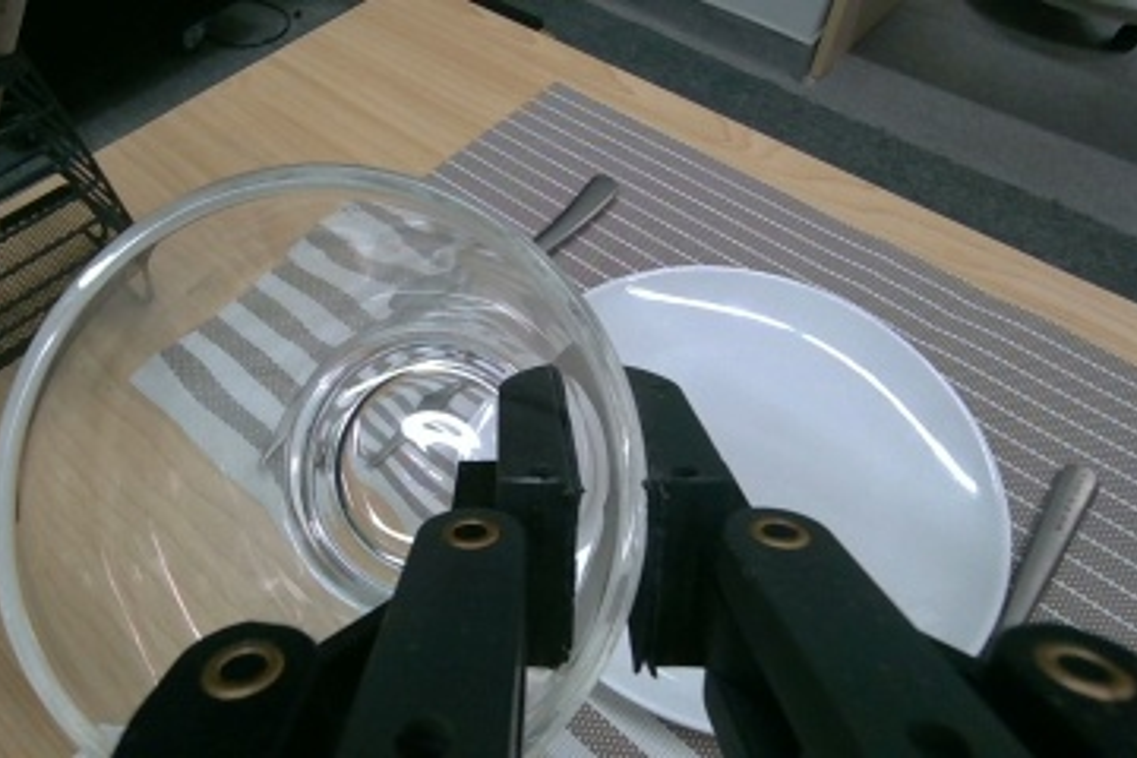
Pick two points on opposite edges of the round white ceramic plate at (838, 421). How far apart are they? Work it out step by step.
Real size ≈ 18.2 cm
Edge pixels: (635, 275), (1008, 557)
Size in pixels = √((1008 - 635)² + (557 - 275)²) = 468 px
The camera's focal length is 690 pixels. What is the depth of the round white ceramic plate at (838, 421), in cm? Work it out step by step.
Depth = focal length · real size / size in pixels = 690 · 18.2 / 468 = 26.8 cm
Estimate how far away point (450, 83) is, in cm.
43.9
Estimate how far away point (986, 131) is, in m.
1.295
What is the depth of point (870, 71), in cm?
140.9
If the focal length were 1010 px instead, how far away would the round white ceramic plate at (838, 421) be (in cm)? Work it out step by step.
Depth = focal length · real size / size in pixels = 1010 · 18.2 / 468 = 39.3 cm
